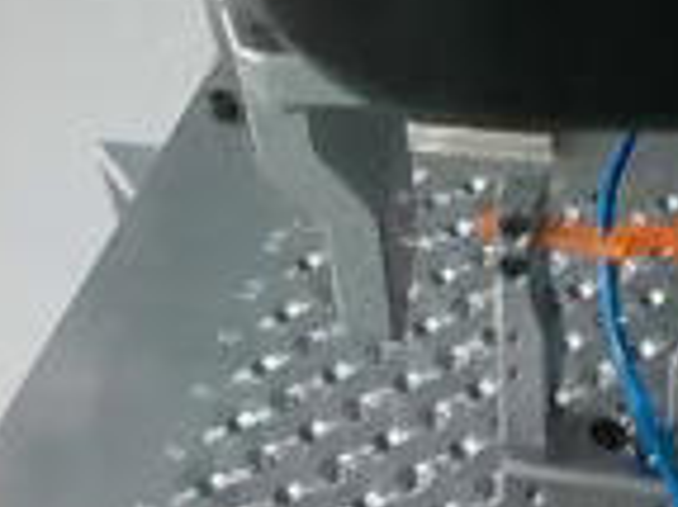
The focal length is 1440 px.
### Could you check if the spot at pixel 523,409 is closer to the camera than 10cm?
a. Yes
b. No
b

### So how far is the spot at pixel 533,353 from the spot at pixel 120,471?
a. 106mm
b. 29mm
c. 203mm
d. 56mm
c

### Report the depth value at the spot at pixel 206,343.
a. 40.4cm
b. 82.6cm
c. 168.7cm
a

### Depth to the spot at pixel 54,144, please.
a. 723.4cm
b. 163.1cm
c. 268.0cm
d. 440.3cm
b

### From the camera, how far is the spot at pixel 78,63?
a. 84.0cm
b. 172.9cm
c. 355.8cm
b

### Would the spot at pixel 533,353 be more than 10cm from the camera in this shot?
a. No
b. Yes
b

